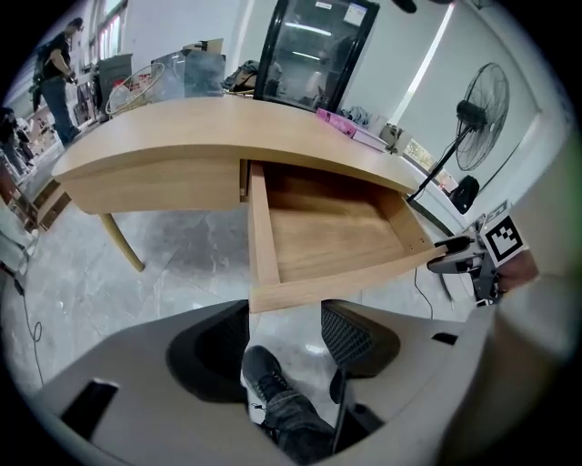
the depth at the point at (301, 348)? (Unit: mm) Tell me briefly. About 387mm from the camera.
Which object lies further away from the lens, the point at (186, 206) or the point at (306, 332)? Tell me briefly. My answer is the point at (306, 332).
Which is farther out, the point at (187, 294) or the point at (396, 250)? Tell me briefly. I think the point at (187, 294).
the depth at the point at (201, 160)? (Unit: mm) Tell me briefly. Somewhere near 145mm.
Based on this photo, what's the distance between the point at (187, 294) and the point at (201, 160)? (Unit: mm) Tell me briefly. About 456mm apart.
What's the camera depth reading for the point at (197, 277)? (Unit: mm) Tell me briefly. That's 432mm.
